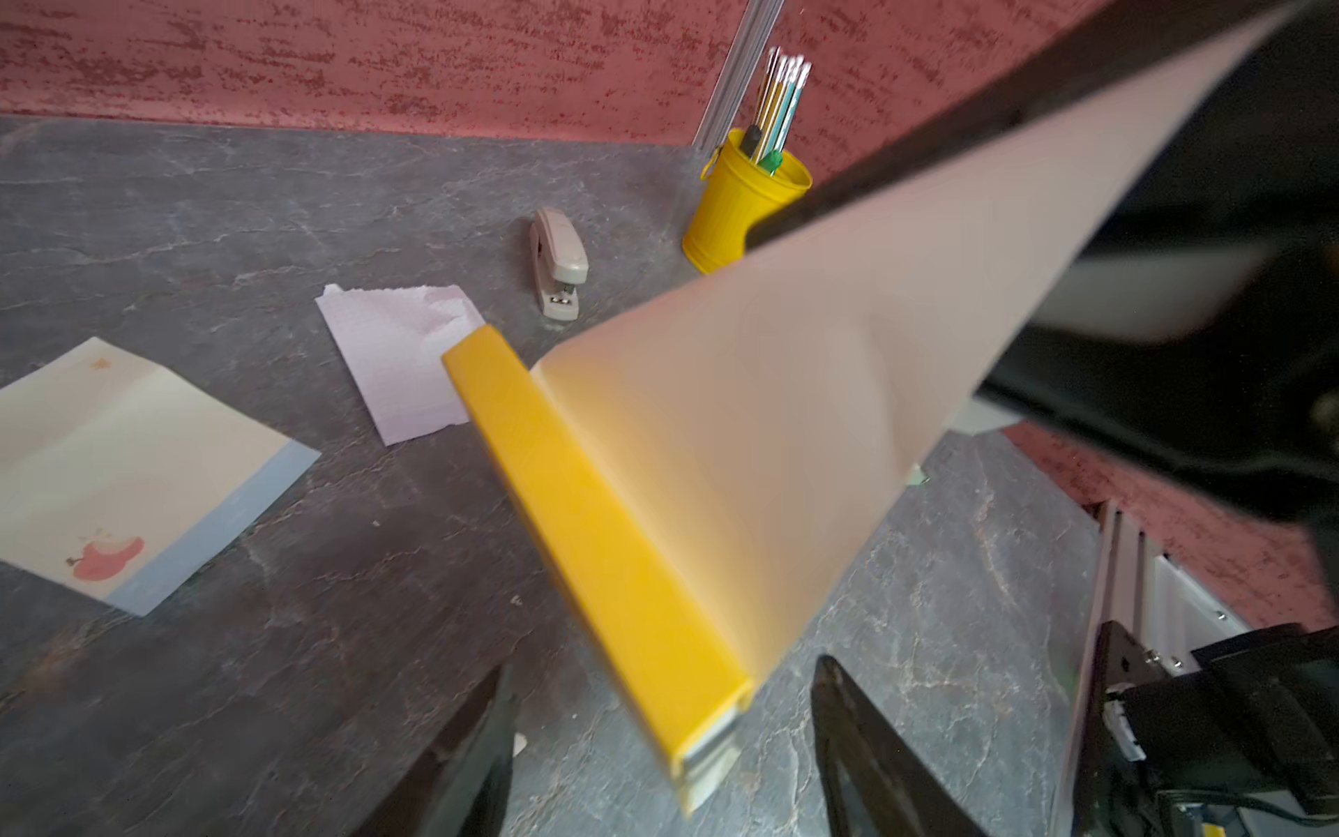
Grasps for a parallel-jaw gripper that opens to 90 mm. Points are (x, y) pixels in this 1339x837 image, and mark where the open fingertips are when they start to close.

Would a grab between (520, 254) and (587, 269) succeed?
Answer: Yes

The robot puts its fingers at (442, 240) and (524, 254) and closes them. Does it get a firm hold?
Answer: No

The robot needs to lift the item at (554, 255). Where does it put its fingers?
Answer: [[522, 250], [590, 285]]

